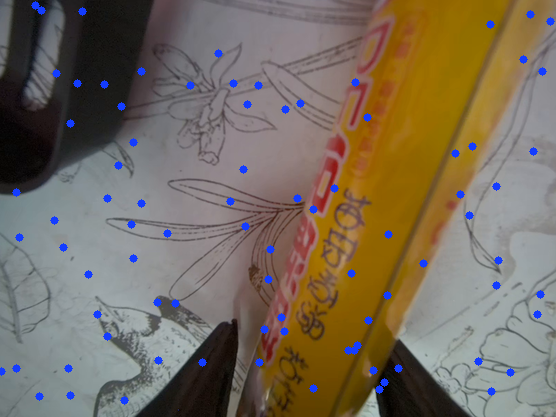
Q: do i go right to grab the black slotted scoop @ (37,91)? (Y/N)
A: N
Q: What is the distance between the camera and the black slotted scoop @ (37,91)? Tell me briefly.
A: Somewhere near 0.082 meters.
